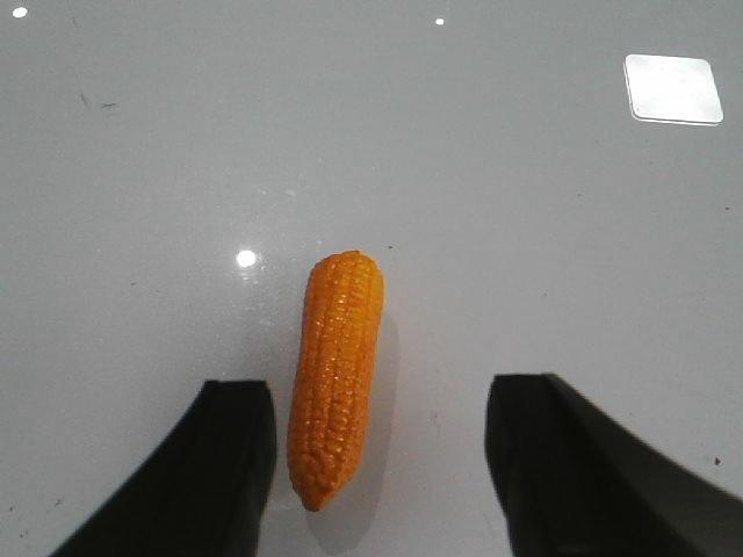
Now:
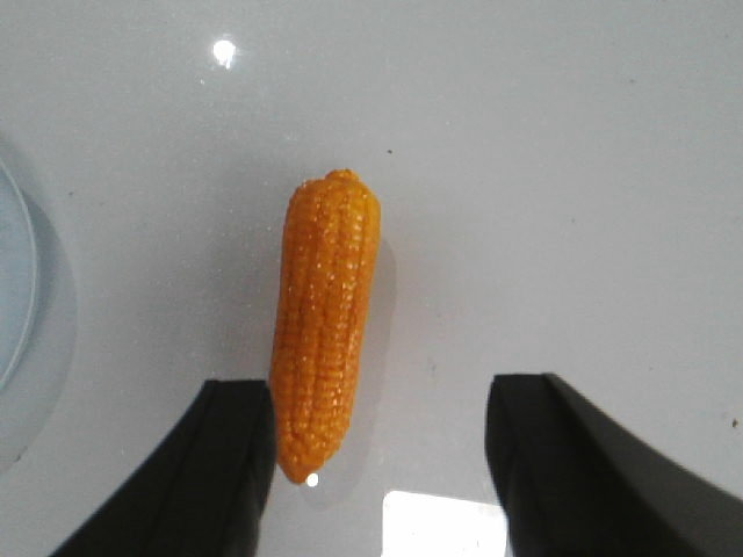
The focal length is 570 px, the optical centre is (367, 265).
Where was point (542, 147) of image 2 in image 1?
[510, 243]
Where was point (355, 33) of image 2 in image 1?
[359, 171]
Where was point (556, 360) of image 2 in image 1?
hidden
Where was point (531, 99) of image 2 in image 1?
[497, 210]
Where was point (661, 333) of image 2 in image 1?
[634, 384]
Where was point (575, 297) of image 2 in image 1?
[553, 356]
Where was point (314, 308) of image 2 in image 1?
[329, 344]
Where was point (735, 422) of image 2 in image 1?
[717, 461]
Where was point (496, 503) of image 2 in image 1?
[504, 544]
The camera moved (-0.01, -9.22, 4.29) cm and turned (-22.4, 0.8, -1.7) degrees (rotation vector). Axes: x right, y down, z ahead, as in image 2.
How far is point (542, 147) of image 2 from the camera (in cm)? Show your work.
Same point in image 1: (510, 243)
Lens distortion: small
Without the rotation = (510, 243) rotated by (22.4, -0.8, 1.7) degrees = (519, 9)
Parallax in y = 9 − 147 = -138 px
Pixels from centre = 9 − 265 = -256 px
Depth = (focal length × move down − pixels from centre × move ahead) / parallax = (570 × (-9.22) − (-256) × 4.29) / (-138) = (-5255.4 − (-1098.24)) / (-138) = -4157.16 / (-138) = 30.1 cm
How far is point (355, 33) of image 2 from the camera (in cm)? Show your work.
Same point in image 1: (359, 171)
Lens distortion: small
Without the rotation = (359, 171) rotated by (22.4, -0.8, 1.7) degrees = (356, -88)
Parallax in y = -88 − 33 = -121 px
Pixels from centre = -88 − 265 = -353 px
Depth = (focal length × move down − pixels from centre × move ahead) / parallax = (570 × (-9.22) − (-353) × 4.29) / (-121) = (-5255.4 − (-1514.37)) / (-121) = -3741.03 / (-121) = 30.9 cm
